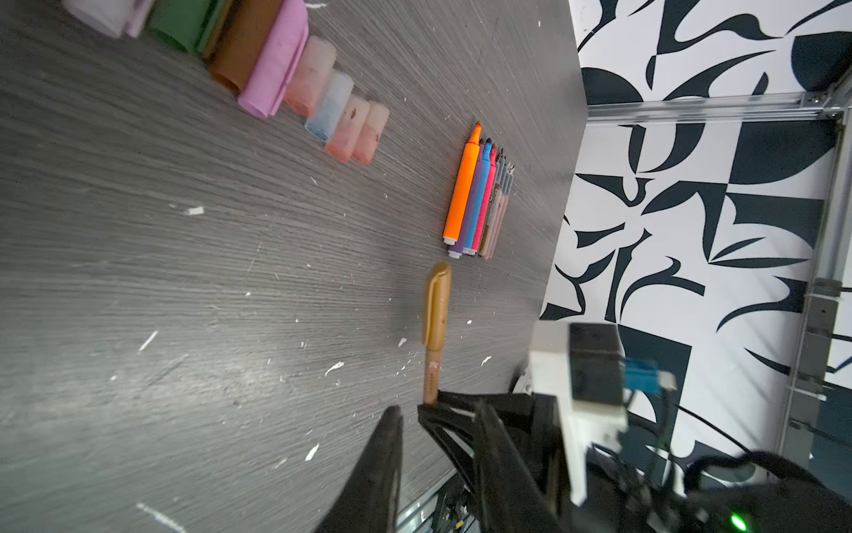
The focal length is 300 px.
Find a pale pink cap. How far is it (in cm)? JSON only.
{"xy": [377, 119], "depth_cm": 19.6}
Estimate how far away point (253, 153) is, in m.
0.153
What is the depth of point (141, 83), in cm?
11.7
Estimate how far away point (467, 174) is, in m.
0.305
